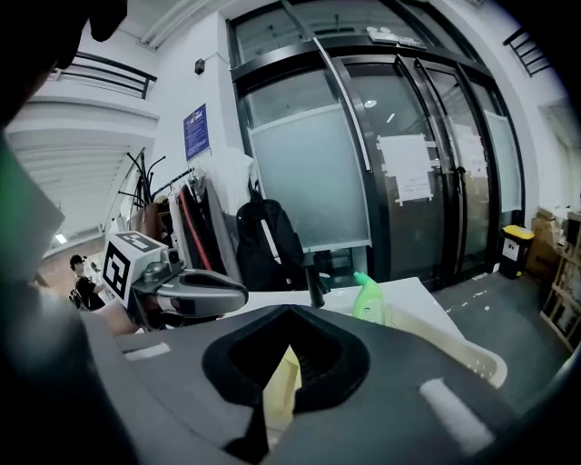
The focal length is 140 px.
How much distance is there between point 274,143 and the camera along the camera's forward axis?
1.108m

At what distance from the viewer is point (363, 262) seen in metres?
1.303

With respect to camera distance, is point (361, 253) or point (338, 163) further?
point (361, 253)

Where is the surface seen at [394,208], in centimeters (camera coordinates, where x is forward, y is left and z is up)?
(97.3, -85.2, 22.8)

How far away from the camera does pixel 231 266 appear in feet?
2.359

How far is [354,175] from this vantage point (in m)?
1.029

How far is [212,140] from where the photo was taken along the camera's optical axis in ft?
2.804

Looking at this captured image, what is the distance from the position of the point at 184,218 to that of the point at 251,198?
0.414m

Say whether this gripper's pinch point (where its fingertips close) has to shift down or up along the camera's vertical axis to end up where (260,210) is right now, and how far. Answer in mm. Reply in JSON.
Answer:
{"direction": "up", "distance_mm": 195}

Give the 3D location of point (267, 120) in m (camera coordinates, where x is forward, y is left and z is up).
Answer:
(1.084, 0.231, 1.111)

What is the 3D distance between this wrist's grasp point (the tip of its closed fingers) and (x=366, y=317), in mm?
316

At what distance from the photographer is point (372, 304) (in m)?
0.300

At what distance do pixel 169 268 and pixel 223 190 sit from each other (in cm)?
72.5

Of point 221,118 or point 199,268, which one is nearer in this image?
point 199,268

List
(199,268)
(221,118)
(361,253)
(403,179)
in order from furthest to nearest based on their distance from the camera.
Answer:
(361,253), (403,179), (221,118), (199,268)

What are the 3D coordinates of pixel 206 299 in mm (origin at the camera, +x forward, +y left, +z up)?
(127, 91, -68)

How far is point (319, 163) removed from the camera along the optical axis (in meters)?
1.070

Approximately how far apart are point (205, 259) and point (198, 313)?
2.328ft

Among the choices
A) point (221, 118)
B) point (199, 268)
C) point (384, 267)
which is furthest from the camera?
point (384, 267)

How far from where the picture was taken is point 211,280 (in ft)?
0.590

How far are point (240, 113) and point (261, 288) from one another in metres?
1.536

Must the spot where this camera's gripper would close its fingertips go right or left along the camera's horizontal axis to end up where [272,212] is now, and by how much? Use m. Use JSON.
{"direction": "left", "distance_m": 0.091}

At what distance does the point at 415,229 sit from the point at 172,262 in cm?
149.7

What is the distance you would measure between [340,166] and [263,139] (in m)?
0.749

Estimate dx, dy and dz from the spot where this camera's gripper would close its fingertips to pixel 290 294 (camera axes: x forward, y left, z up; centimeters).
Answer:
(38.4, -0.5, -16.7)

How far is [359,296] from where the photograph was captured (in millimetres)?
326

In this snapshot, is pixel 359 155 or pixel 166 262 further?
pixel 359 155
